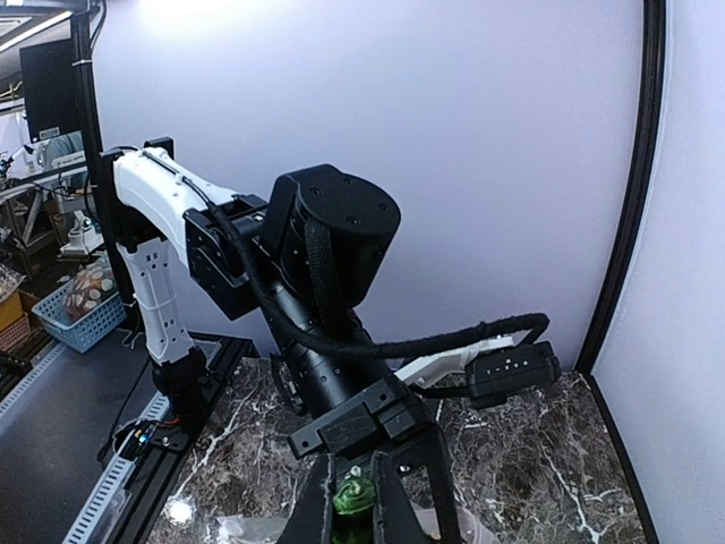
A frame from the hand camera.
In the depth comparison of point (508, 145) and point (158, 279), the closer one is point (158, 279).
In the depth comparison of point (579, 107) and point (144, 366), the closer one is point (579, 107).
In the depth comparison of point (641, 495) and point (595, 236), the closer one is point (641, 495).
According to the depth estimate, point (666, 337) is 45.8 cm from the camera.
